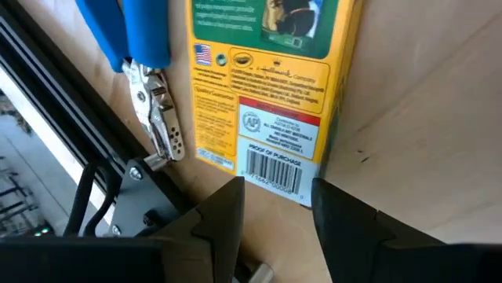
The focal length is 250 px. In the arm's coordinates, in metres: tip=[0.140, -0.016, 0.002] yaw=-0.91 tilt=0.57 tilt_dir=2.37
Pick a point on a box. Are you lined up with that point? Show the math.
Box: pixel (267, 93)
Where the gripper would land: (282, 182)
Error right in the image ~ -0.009 m
Error up in the image ~ 0.039 m
Image right, in the arm's axes = (cos(yaw), sin(yaw)) = (cos(-0.91), sin(-0.91)) = (0.614, -0.790)
Image up, in the arm's axes = (-sin(yaw), cos(yaw)) = (0.790, 0.614)
Move = error right * image right + error up * image up = -0.009 * (0.614, -0.790) + 0.039 * (0.790, 0.614) = (0.025, 0.031) m
Target = tip + move = (0.140, -0.016) + (0.025, 0.031) = (0.165, 0.015) m
Distance to move = sqrt(0.025**2 + 0.031**2) = 0.040 m
Lined up (within 0.02 m)? 0.040 >= 0.02, so no
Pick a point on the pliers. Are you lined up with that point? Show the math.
Pliers: pixel (145, 64)
Where the gripper would land: (282, 182)
Error right in the image ~ -0.083 m
Error up in the image ~ 0.047 m
Image right, in the arm's axes = (cos(yaw), sin(yaw)) = (cos(-0.91), sin(-0.91)) = (0.614, -0.790)
Image up, in the arm's axes = (-sin(yaw), cos(yaw)) = (0.790, 0.614)
Move = error right * image right + error up * image up = -0.083 * (0.614, -0.790) + 0.047 * (0.790, 0.614) = (-0.014, 0.094) m
Target = tip + move = (0.140, -0.016) + (-0.014, 0.094) = (0.126, 0.078) m
Distance to move = sqrt((-0.014)**2 + 0.094**2) = 0.095 m
Lined up (within 0.02 m)? 0.095 >= 0.02, so no
